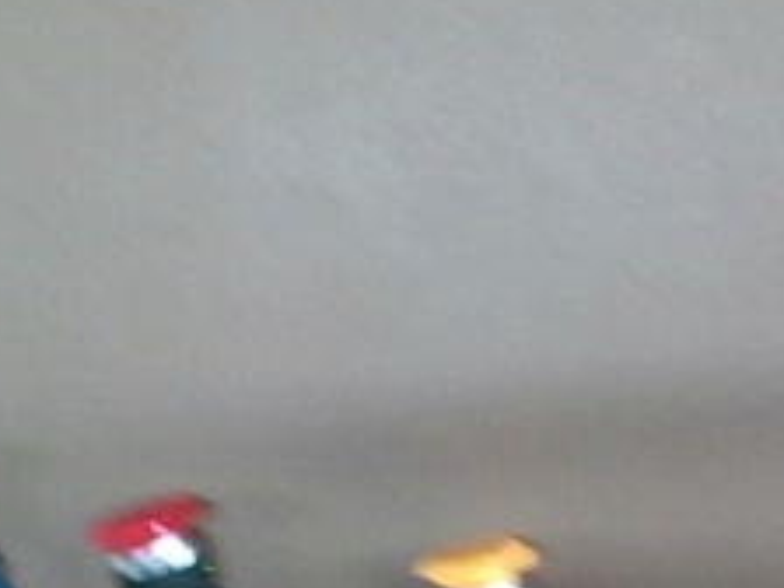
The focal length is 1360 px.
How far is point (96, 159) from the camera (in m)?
0.48
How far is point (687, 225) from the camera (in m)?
0.48
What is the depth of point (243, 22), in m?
0.47
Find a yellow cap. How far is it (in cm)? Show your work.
Location: (491, 561)
Opposite edges: (424, 580), (536, 552)
Size in pixels = sqrt((536 - 424)^2 + (580 - 552)^2) = 115 px
Physical size ≈ 4.0 cm
Distance = focal length * physical size / size in pixels = 1360 * 4.0 / 115 = 47.3 cm
